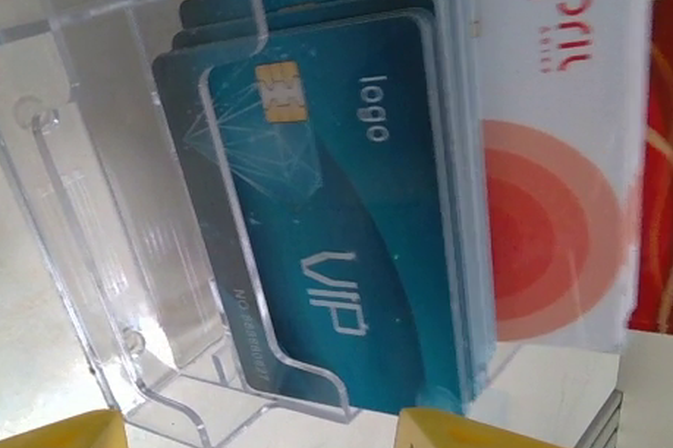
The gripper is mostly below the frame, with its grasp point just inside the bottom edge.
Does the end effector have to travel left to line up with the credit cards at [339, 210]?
Nope
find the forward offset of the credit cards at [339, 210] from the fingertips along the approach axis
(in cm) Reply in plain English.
About 3.4 cm, forward only.
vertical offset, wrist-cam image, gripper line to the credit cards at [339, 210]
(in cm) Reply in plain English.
Target offset 2.5 cm up.
